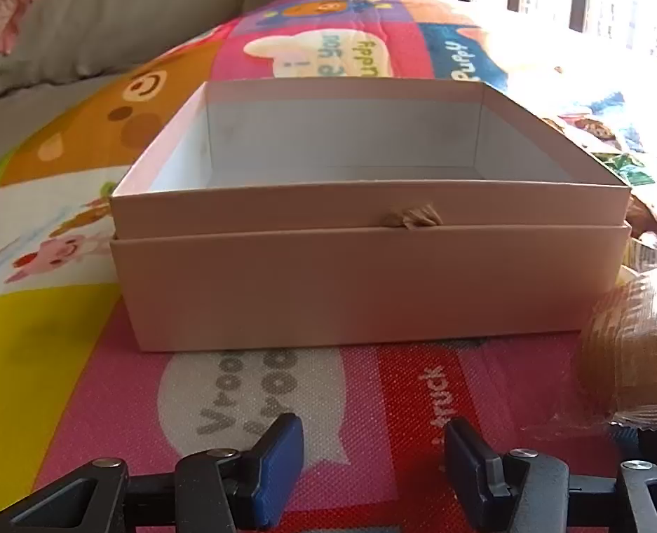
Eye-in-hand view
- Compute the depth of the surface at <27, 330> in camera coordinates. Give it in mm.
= 216
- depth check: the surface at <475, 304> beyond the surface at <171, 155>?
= nope
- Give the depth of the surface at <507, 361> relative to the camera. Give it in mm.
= 198
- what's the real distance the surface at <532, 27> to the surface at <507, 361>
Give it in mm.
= 504
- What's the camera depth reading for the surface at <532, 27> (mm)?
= 545
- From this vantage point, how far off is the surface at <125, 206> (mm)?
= 174
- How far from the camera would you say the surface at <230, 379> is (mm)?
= 193
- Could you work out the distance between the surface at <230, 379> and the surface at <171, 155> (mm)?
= 122
